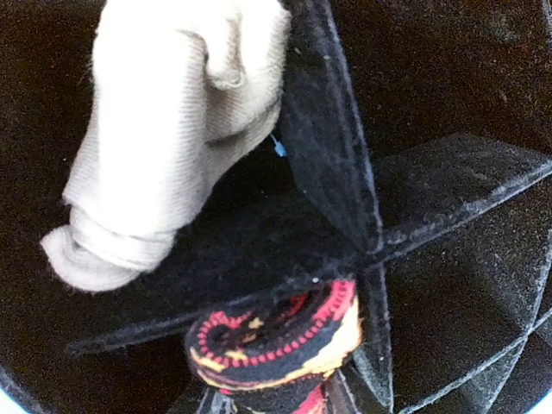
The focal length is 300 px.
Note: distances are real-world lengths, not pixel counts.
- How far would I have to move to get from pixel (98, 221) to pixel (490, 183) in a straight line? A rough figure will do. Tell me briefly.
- Looks like 4 inches.
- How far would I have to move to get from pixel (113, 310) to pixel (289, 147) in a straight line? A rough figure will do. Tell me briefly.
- Looks like 3 inches.
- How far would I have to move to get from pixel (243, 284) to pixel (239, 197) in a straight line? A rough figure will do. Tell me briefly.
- Looks like 2 inches.
